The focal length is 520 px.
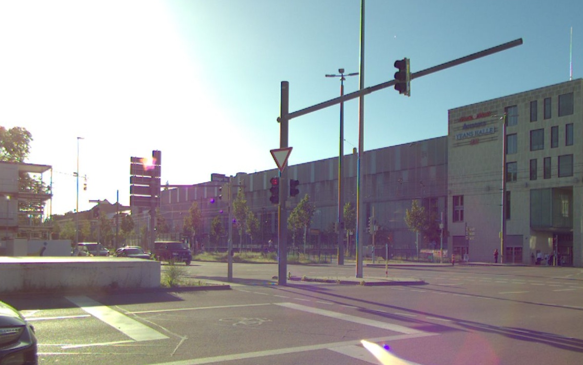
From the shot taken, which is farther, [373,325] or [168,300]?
[168,300]

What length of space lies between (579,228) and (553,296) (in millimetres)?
55171

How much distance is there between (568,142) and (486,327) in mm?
62717

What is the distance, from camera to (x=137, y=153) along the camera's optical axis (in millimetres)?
32549

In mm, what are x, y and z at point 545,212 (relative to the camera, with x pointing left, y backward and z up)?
(-30868, -65163, -3709)

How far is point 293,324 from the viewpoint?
8.22 meters

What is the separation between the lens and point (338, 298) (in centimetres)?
1188

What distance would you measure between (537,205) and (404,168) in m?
21.1

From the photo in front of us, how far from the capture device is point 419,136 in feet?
264

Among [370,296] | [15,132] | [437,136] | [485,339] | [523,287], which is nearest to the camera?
[485,339]

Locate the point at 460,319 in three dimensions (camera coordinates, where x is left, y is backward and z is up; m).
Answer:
(-3.05, -9.39, -2.39)

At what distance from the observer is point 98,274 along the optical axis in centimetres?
1240

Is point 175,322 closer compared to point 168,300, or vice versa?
point 175,322

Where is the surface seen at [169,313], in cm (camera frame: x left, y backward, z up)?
(220, -899, -226)

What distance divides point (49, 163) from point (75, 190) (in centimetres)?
653

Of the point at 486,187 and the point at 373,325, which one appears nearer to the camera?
the point at 373,325

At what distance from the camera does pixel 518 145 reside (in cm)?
6842

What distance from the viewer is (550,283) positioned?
1841 centimetres

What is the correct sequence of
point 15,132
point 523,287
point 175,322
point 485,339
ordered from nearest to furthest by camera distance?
point 485,339 < point 175,322 < point 523,287 < point 15,132

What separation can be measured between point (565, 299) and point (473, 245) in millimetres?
61190

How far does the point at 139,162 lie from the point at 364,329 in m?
27.0

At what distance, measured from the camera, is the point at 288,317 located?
8989 mm

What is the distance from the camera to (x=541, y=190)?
65.6 m
